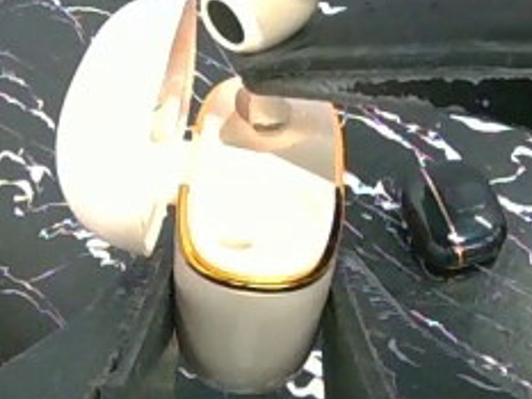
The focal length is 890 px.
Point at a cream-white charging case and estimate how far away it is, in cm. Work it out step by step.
Location: (252, 192)
Opposite edges: (102, 25), (319, 314)
Apparent size = sqrt((319 - 102)**2 + (314 - 25)**2) = 361 px
Real size ~ 5.0 cm
Distance = focal length * real size / apparent size = 890 * 5.0 / 361 = 12.3 cm
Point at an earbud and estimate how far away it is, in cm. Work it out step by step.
Location: (259, 5)
Opposite edges: (201, 5), (315, 8)
Apparent size = sqrt((315 - 201)**2 + (8 - 5)**2) = 114 px
Real size ~ 1.6 cm
Distance = focal length * real size / apparent size = 890 * 1.6 / 114 = 12.5 cm
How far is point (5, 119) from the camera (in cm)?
49.3
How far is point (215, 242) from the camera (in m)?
0.117
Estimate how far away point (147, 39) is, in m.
0.124
